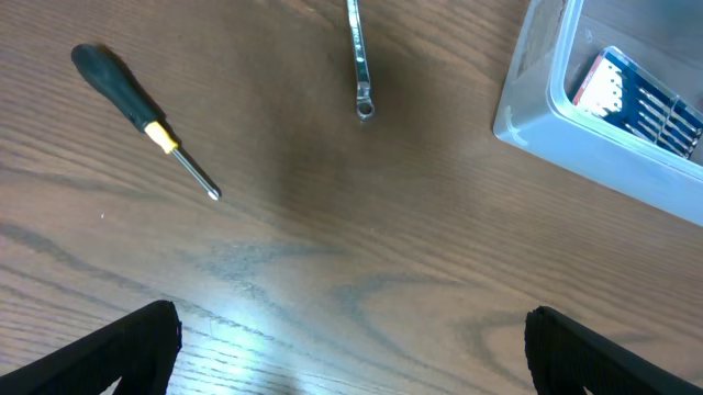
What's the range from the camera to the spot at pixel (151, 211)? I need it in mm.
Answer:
Around 269 millimetres
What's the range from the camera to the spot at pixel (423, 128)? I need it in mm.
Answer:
Around 312 millimetres
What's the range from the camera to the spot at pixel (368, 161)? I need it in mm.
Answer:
Around 301 millimetres
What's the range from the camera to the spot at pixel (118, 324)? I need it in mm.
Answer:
Around 77 millimetres
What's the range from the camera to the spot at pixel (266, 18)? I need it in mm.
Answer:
Around 299 millimetres
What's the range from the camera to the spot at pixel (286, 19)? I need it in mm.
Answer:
Around 302 millimetres
